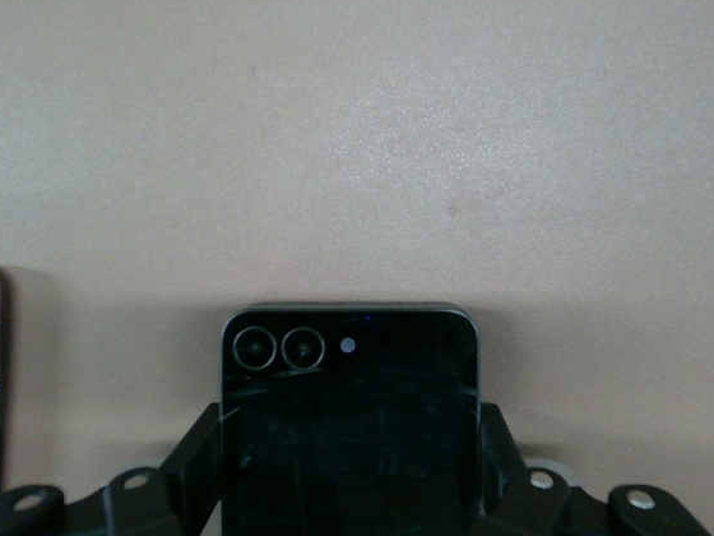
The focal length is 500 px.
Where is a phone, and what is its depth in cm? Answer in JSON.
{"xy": [349, 401], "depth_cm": 13.4}
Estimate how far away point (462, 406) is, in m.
0.134
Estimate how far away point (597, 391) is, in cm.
14.7
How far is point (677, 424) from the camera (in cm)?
14.6
